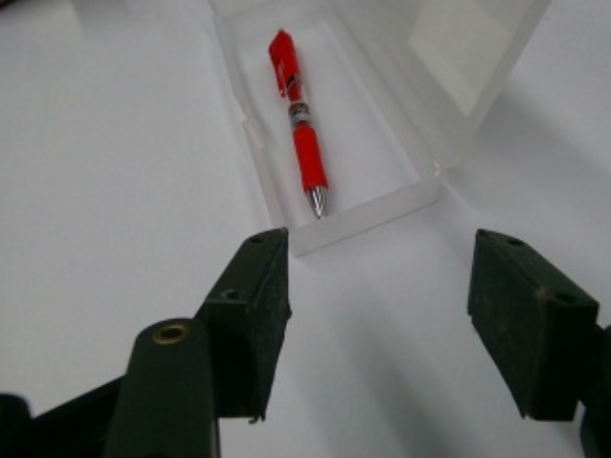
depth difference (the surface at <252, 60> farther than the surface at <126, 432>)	0.215m.
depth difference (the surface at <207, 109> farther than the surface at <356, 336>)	0.095m.
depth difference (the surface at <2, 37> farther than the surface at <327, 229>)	0.194m.
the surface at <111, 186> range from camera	0.235m.
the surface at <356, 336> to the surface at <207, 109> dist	0.165m.
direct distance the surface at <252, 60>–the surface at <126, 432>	0.252m.
